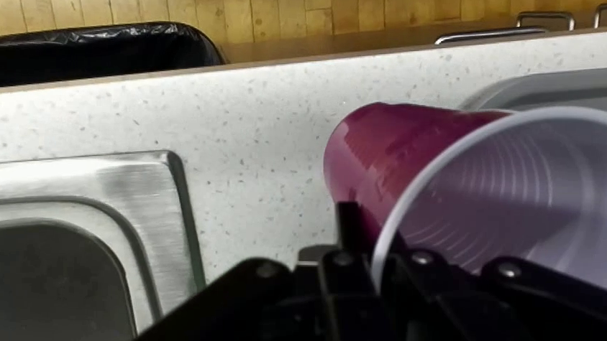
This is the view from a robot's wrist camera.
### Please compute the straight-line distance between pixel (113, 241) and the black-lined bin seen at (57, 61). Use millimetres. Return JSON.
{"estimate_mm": 382}

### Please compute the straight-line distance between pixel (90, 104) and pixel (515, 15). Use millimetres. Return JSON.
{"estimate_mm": 1160}

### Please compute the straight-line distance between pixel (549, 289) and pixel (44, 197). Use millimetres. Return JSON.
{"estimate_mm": 277}

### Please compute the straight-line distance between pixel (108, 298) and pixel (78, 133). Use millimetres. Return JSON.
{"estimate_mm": 220}

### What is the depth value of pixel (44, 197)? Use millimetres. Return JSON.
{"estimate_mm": 301}

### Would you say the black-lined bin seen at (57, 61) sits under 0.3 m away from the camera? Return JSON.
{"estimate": false}

